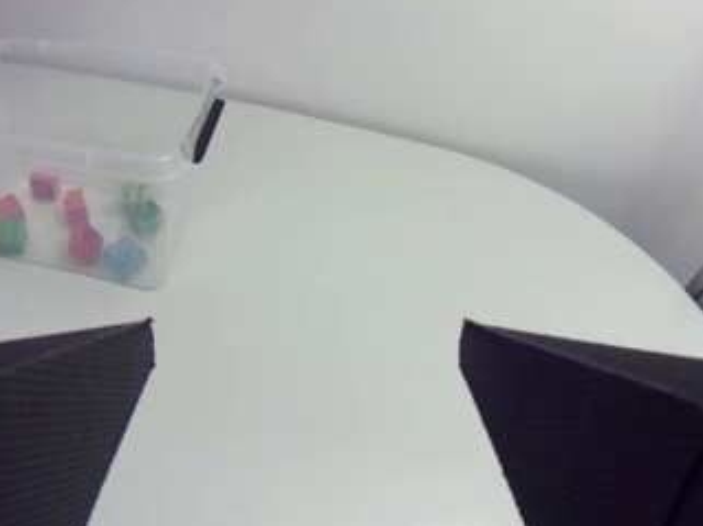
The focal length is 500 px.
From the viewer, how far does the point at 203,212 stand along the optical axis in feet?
1.829

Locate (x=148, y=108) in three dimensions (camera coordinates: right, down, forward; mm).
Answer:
(-213, -160, 479)

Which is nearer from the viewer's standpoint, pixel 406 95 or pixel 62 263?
pixel 62 263

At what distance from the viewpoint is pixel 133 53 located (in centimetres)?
44.3

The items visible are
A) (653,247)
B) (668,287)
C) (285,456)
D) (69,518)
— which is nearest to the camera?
(69,518)

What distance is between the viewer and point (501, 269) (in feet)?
1.974

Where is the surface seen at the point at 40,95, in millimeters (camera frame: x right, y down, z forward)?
(-345, -180, 458)

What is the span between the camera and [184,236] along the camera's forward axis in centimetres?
52.5

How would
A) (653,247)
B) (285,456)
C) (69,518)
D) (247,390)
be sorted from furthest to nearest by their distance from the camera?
(653,247), (247,390), (285,456), (69,518)

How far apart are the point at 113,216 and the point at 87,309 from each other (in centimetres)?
11.1

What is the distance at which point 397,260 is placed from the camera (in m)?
0.572

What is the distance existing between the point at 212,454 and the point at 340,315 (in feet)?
0.629

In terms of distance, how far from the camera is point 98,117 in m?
0.481

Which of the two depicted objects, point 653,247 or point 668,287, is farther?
point 653,247

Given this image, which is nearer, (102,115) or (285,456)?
(285,456)

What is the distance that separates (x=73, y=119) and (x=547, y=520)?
567 millimetres

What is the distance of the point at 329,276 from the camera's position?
53.4 cm

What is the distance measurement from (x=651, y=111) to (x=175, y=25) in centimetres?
77.5

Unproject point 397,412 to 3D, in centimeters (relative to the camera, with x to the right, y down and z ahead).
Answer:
(4.3, 13.5, 43.8)

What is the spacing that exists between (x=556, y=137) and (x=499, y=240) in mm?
248

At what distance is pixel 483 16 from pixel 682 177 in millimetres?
487

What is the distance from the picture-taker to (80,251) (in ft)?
1.393

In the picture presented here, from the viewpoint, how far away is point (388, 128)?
0.774m
